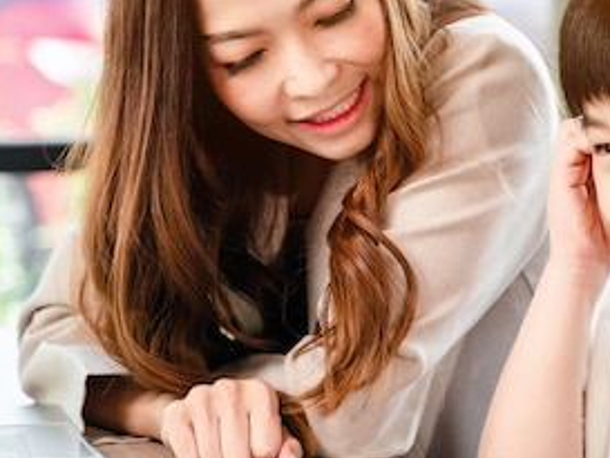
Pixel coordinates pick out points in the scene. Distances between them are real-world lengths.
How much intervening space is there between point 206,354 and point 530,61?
16.5 inches

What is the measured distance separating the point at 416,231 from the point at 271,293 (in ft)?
0.87

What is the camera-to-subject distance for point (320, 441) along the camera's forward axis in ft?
5.55

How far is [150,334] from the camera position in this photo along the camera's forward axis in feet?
6.15

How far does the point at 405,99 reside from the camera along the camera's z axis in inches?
69.2

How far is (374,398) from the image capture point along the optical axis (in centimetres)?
169

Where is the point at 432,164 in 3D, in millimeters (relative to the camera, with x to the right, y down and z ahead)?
(115, -58, 1768)

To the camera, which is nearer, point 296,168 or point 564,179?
point 564,179

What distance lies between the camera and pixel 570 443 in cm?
163

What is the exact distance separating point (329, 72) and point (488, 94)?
161mm

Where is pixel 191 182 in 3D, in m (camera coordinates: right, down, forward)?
(-0.11, -0.04, 1.88)

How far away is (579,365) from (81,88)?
6.44 feet

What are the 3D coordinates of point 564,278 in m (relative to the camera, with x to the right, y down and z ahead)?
(0.22, 0.04, 1.64)

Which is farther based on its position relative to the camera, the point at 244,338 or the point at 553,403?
the point at 244,338

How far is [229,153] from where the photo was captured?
6.44 feet

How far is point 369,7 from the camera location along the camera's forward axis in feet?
5.82

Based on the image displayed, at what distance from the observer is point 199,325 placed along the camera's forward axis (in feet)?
6.20

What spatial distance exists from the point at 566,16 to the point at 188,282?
49 cm

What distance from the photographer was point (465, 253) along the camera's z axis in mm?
1731

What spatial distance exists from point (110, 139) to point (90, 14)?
65.6 inches
